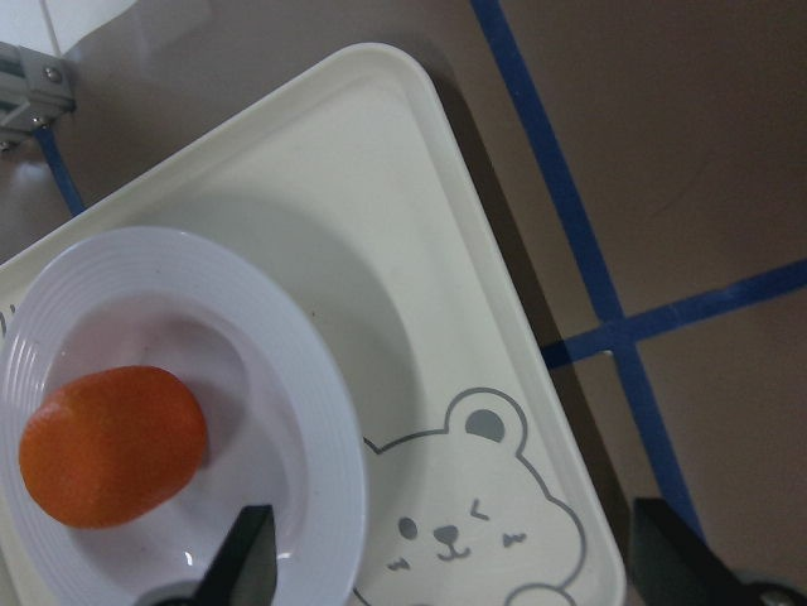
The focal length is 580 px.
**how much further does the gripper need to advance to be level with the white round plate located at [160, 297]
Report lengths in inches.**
Roughly 4.7 inches ahead of the tips.

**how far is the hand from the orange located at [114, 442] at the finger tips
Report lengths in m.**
About 0.163 meters straight-line.

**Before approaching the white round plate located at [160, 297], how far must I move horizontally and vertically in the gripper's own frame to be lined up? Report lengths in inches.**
You'd move 5.0 inches to the left and 2.0 inches up.

